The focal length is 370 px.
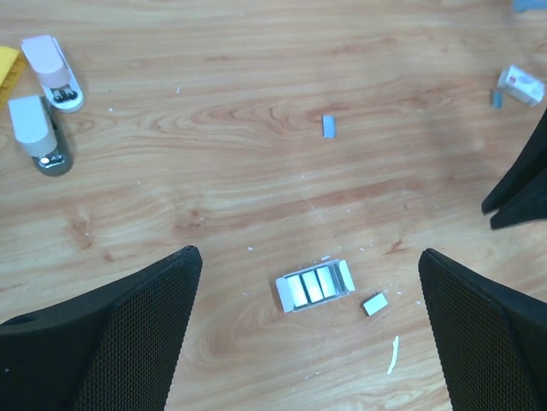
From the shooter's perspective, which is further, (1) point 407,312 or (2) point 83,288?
(1) point 407,312

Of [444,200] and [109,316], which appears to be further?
[444,200]

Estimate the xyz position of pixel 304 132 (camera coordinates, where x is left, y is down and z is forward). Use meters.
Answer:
(-0.033, -0.076, 0.385)

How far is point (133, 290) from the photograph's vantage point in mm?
100

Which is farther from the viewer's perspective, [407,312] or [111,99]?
[111,99]

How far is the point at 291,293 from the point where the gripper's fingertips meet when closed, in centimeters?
17.6

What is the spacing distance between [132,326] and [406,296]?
0.30m

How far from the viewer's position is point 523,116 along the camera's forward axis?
0.45 meters

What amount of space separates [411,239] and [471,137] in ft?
0.53

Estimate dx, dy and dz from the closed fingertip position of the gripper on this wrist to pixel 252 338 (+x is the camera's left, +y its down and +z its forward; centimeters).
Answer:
(3.2, 9.1, 16.3)

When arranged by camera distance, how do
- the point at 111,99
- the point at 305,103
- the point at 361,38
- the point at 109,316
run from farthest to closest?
the point at 361,38, the point at 305,103, the point at 111,99, the point at 109,316

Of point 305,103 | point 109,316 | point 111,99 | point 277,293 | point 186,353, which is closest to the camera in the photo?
point 109,316

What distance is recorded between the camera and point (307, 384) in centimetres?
30.5

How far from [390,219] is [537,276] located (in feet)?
0.59

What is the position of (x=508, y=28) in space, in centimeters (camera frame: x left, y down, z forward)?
(-33.8, -25.4, 49.6)

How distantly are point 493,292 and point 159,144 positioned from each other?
0.32 meters

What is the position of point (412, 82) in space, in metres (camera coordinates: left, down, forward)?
(-0.168, -0.149, 0.432)

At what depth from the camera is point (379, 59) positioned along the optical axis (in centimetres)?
43.5

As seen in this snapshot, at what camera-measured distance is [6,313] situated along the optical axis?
0.959 ft

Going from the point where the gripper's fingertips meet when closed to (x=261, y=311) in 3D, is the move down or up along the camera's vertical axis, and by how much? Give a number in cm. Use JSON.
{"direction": "down", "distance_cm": 7.1}

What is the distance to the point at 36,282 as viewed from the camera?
11.90 inches

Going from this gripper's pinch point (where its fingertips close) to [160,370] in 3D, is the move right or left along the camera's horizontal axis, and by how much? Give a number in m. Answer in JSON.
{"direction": "left", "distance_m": 0.049}

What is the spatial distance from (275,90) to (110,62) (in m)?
0.16

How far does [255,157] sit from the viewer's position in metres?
0.37

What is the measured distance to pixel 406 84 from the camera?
429 millimetres

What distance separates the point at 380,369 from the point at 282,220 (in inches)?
6.31

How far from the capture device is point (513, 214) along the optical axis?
232 mm
